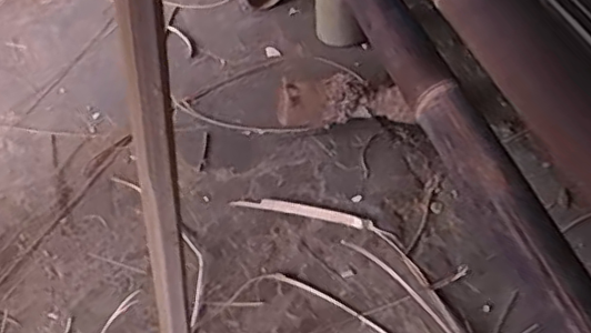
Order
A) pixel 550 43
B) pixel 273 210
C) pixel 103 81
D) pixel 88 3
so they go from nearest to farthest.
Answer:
1. pixel 550 43
2. pixel 273 210
3. pixel 103 81
4. pixel 88 3

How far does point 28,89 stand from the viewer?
0.949 metres

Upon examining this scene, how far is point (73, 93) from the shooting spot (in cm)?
93.9

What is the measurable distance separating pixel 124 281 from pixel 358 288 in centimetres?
28.2

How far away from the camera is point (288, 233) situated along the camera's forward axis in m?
0.820

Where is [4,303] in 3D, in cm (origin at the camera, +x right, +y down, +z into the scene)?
(-34.7, 16.4, 74.9)

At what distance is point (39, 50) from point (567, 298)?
821mm

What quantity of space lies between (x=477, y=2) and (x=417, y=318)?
35.5 cm

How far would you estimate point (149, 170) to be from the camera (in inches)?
9.10

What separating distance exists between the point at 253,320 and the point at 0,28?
0.660m

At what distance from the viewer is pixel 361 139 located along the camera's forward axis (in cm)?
90.6

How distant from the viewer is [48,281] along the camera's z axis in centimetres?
76.6

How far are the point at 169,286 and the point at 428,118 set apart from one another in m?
0.504

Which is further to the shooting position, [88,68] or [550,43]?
[88,68]

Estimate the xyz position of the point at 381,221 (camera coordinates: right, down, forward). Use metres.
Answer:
(0.109, 0.070, 0.835)

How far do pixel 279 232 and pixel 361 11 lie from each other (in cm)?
30.2

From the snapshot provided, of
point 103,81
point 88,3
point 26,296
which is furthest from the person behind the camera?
point 88,3

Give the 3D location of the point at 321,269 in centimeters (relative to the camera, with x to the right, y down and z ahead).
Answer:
(3.1, 12.6, 79.7)

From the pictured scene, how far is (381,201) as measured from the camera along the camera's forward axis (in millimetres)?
847

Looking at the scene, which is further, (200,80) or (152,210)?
(200,80)

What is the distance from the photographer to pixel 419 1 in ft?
3.276

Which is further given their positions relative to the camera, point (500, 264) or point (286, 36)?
point (286, 36)

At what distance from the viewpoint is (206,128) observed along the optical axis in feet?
2.986
